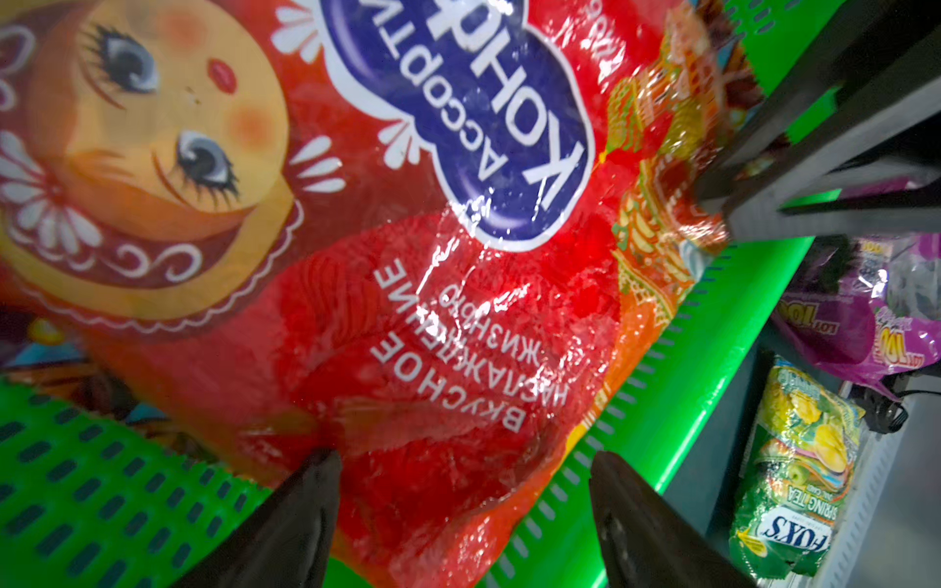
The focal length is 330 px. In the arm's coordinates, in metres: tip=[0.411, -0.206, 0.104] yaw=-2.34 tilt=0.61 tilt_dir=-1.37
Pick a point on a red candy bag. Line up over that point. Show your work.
Red candy bag: at (354, 219)
Going straight down, the gripper lands at: (464, 468)
Offset right in the image ≈ -0.031 m
Offset up in the image ≈ 0.066 m
Image right, in the arm's axes = (cos(yaw), sin(yaw)) = (cos(-2.34), sin(-2.34)) = (-0.696, -0.718)
Image up, in the arm's axes = (-sin(yaw), cos(yaw)) = (0.718, -0.696)
Move = offset right * image right + offset up * image up = -0.031 * (-0.696, -0.718) + 0.066 * (0.718, -0.696) = (0.069, -0.024) m
New position = tip + move = (0.411, -0.206) + (0.069, -0.024) = (0.480, -0.230) m
Length of the move = sqrt(0.069^2 + (-0.024)^2) = 0.073 m
Lined up before the move (within 0.02 m)? 0.073 >= 0.02, so no
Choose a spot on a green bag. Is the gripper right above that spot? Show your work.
Green bag: at (808, 425)
Going straight down, the gripper lands at: (464, 468)
Offset right in the image ≈ 0.327 m
Offset up in the image ≈ -0.054 m (as if seen from straight overhead; perspective puts the point's pixel above the landing spot)
Image right, in the arm's axes = (cos(yaw), sin(yaw)) = (cos(-2.34), sin(-2.34)) = (-0.696, -0.718)
Image up, in the arm's axes = (-sin(yaw), cos(yaw)) = (0.718, -0.696)
Move = offset right * image right + offset up * image up = 0.327 * (-0.696, -0.718) + (-0.054) * (0.718, -0.696) = (-0.266, -0.197) m
New position = tip + move = (0.411, -0.206) + (-0.266, -0.197) = (0.145, -0.403) m
Length of the move = sqrt((-0.266)^2 + (-0.197)^2) = 0.331 m
Lined up (within 0.02 m)? 0.331 >= 0.02, so no
